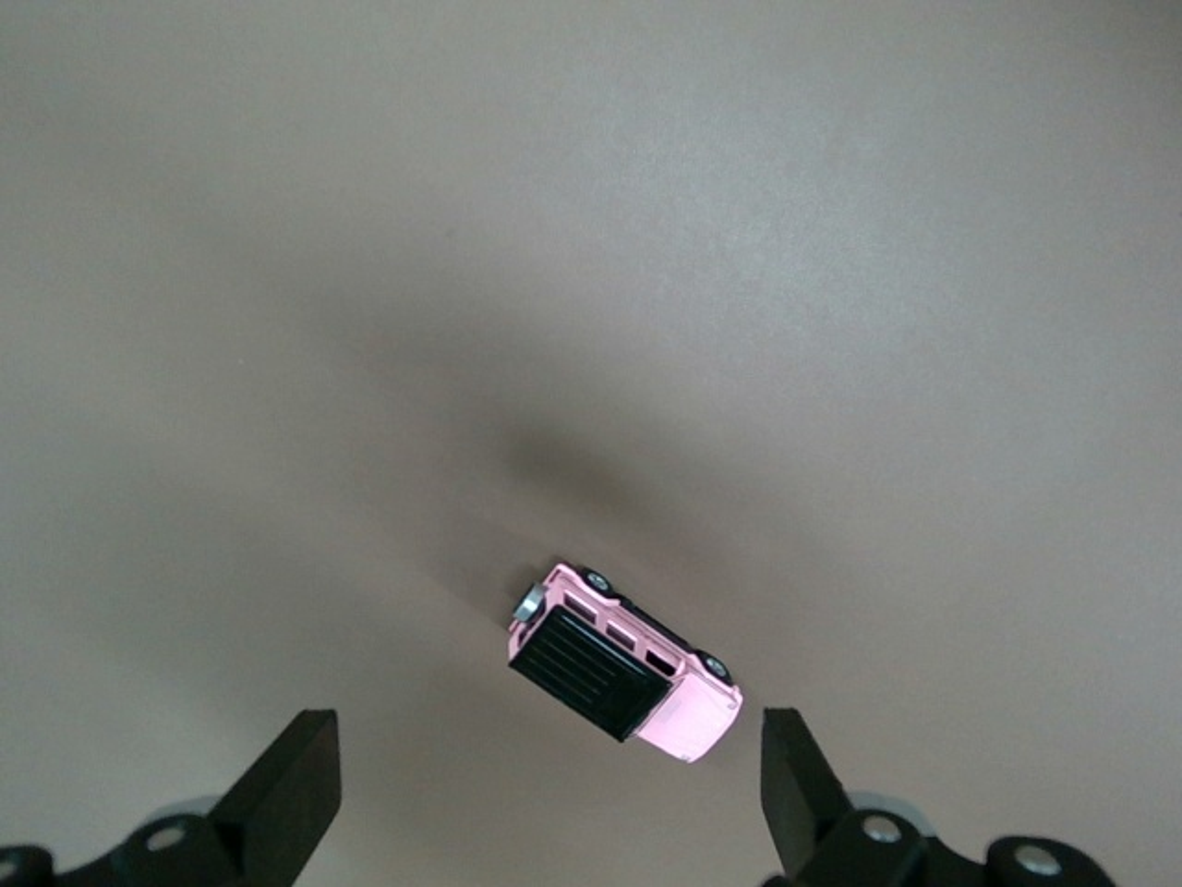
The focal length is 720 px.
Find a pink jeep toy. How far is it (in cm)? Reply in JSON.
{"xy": [584, 642], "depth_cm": 33.9}
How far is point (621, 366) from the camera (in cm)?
36.0
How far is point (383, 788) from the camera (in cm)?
42.7
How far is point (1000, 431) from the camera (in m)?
0.35
